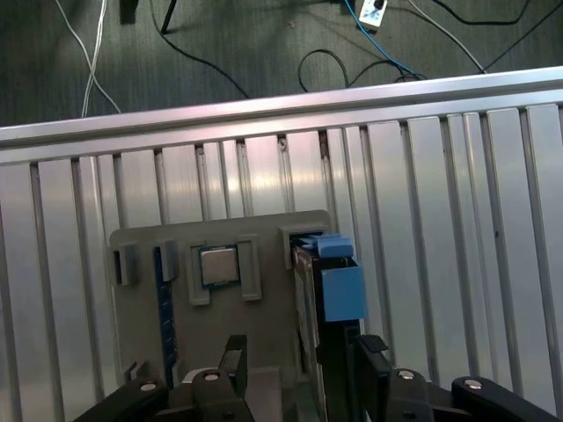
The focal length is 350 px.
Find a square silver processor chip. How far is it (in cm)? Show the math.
Pixel: (220, 263)
Opposite edges: (218, 248), (221, 284)
Apparent size = √((221 - 218)² + (284 - 248)²) = 36 px
Real size ≈ 3.3 cm
Distance = focal length · real size / apparent size = 350 · 3.3 / 36 = 32.1 cm
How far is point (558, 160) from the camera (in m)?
0.339
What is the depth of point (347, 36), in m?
1.182
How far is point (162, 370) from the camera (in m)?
0.316
